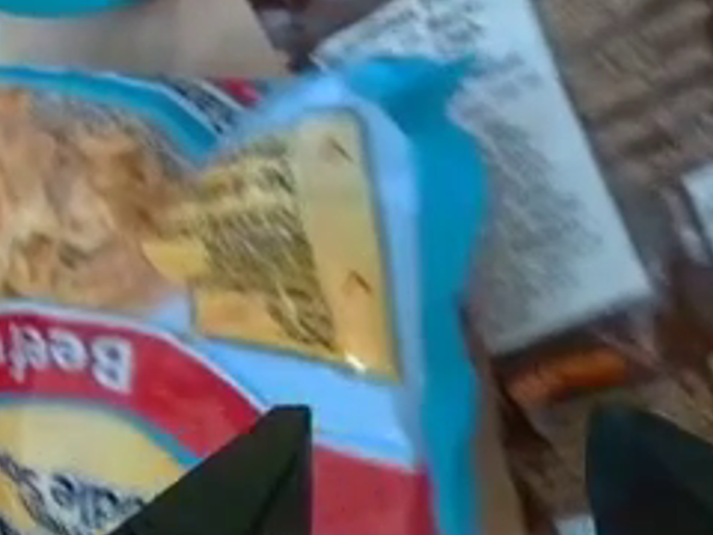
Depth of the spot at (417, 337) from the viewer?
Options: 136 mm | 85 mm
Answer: 136 mm
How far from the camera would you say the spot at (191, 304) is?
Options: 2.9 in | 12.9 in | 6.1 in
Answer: 6.1 in
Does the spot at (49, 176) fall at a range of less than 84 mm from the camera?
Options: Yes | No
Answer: No
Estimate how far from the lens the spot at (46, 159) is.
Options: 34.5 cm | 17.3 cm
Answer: 17.3 cm
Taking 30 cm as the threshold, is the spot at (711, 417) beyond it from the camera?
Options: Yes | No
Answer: No
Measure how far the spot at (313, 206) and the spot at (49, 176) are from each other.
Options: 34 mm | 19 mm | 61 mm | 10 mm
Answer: 61 mm
